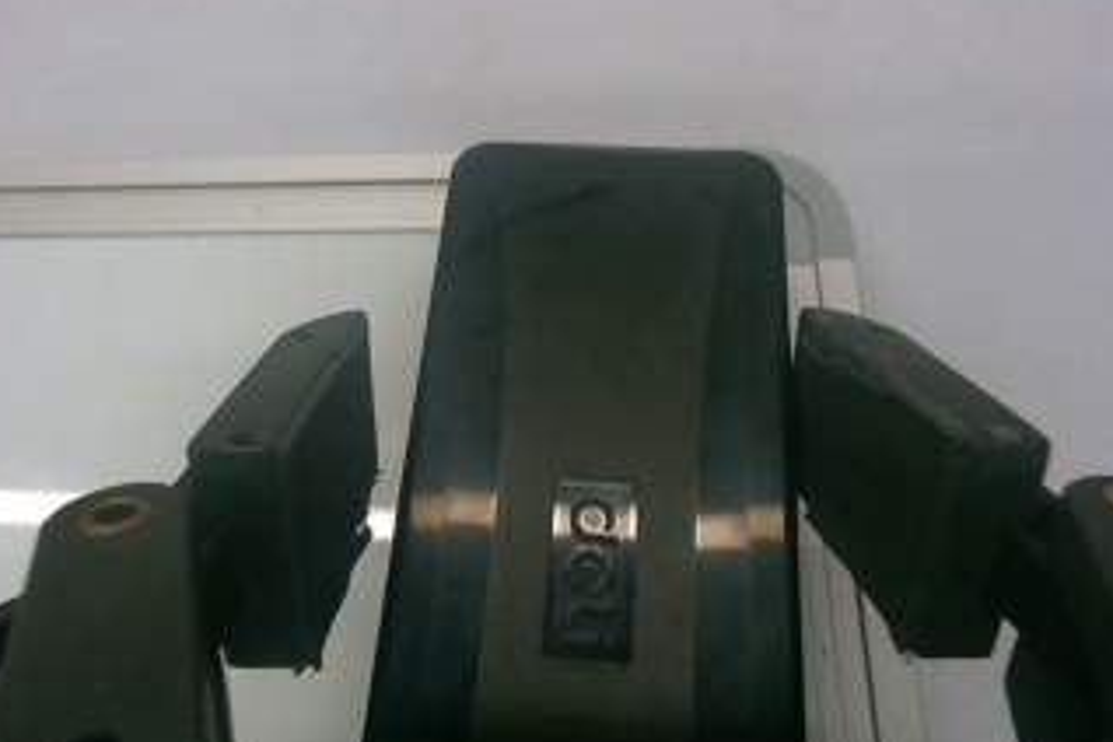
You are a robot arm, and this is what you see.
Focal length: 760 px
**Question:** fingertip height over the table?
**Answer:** 27mm

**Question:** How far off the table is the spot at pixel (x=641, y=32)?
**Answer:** 0mm

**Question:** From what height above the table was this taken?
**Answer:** 133mm

